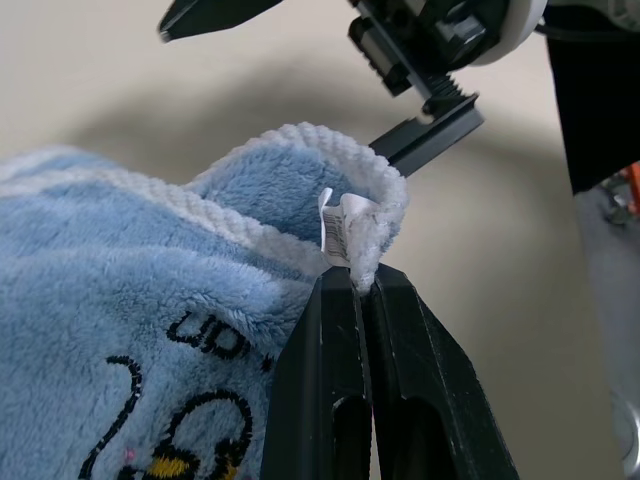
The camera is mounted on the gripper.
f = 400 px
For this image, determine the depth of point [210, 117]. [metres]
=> Roughly 0.218 m
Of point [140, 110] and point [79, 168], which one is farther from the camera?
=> Point [140, 110]
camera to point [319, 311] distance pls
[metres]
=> Roughly 0.071 m
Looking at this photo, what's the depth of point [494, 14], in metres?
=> Roughly 0.135 m
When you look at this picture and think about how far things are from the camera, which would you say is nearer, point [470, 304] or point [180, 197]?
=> Point [180, 197]
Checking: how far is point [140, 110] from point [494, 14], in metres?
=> Roughly 0.171 m
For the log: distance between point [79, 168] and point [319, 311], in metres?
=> Roughly 0.094 m
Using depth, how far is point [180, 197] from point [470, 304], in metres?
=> Roughly 0.140 m
